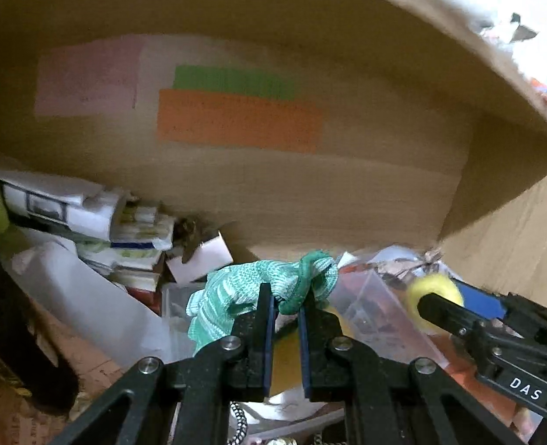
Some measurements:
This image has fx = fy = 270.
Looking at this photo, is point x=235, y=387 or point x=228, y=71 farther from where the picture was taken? point x=228, y=71
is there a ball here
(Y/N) Y
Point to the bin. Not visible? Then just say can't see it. x=383, y=325
